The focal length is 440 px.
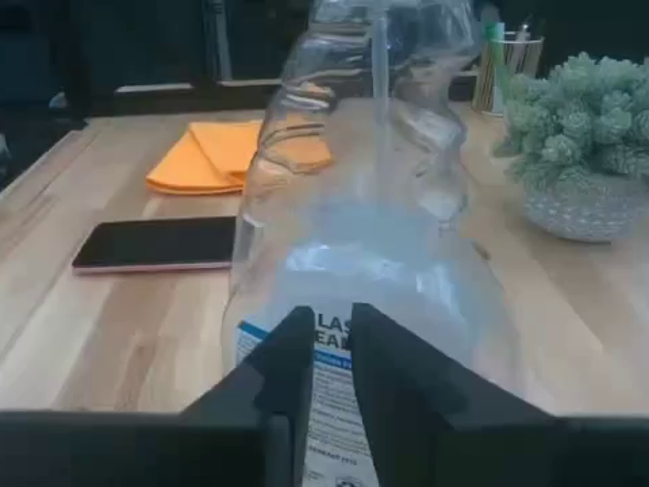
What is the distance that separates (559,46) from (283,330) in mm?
708

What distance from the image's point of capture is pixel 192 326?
29.9 centimetres

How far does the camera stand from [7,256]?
0.365 metres

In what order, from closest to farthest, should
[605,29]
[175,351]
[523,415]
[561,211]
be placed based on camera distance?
1. [523,415]
2. [175,351]
3. [561,211]
4. [605,29]

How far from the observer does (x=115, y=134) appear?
2.029ft

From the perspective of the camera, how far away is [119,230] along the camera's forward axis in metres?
0.392

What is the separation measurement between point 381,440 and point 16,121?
843 millimetres

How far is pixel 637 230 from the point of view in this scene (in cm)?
40.7

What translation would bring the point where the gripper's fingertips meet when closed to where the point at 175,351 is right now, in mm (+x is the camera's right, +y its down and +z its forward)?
(-100, 52, 171)

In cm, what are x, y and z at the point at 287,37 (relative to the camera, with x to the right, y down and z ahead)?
(-5.9, -32.1, 67.9)

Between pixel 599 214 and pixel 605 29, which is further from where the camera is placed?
pixel 605 29

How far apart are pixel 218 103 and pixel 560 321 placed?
605 mm

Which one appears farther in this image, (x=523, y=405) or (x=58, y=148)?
(x=58, y=148)

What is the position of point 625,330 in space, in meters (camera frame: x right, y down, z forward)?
(0.198, 0.058, 0.305)

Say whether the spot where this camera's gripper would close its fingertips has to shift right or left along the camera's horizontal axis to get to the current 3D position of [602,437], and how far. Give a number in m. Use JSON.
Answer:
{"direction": "right", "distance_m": 0.021}

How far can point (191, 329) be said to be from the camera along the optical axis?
0.296m

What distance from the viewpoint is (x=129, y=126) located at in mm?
645

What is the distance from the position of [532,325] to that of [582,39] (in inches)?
19.26

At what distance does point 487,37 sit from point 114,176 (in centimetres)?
54.3

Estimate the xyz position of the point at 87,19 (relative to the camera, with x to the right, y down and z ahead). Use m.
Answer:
(-0.373, -0.352, 0.655)

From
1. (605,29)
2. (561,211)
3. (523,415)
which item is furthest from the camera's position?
(605,29)

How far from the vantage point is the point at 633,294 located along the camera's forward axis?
336 millimetres

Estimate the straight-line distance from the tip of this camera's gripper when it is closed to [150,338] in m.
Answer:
0.220

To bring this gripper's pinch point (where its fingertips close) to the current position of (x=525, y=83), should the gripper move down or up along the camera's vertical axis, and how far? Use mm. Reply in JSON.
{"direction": "up", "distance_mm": 155}

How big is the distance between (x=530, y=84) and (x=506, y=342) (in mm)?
220

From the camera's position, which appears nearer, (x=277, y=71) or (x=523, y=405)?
(x=523, y=405)

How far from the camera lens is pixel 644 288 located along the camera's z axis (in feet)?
1.121
